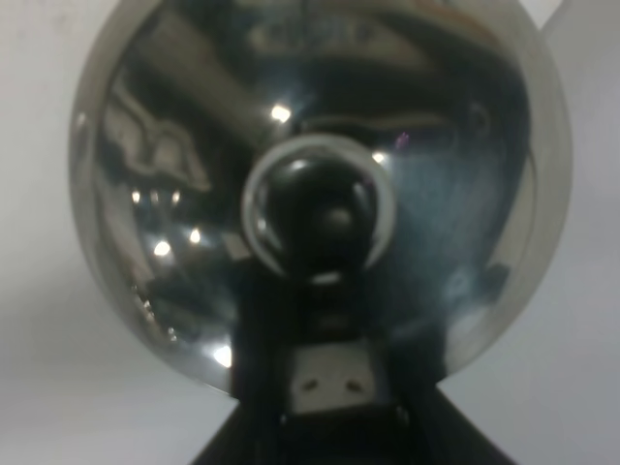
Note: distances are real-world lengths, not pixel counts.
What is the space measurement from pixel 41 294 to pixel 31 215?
0.038 metres

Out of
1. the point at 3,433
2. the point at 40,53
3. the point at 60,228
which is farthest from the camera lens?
the point at 3,433

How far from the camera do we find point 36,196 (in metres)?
0.194

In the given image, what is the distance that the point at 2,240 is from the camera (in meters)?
0.199

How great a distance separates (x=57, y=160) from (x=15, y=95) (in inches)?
1.00

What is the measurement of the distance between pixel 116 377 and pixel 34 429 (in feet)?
0.139

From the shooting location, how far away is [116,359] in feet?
0.870

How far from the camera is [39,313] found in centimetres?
22.7

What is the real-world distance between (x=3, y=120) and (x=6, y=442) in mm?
162

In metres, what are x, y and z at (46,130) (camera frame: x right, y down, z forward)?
(-0.081, -0.032, 0.182)

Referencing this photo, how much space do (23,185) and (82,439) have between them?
0.509ft

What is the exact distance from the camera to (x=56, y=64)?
17.1 centimetres

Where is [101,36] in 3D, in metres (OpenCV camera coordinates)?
(-0.060, -0.057, 0.170)

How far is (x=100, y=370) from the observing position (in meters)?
0.265

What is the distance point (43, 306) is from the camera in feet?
0.739

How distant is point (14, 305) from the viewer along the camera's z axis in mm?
218

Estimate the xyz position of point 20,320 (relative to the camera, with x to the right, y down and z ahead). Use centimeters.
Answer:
(-11.0, 3.2, 22.4)

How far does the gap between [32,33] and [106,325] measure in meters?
0.127

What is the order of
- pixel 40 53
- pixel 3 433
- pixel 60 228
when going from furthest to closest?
pixel 3 433, pixel 60 228, pixel 40 53

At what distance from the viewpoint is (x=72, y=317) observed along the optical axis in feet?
0.773

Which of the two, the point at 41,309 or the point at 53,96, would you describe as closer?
the point at 53,96

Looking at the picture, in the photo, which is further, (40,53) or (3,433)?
(3,433)
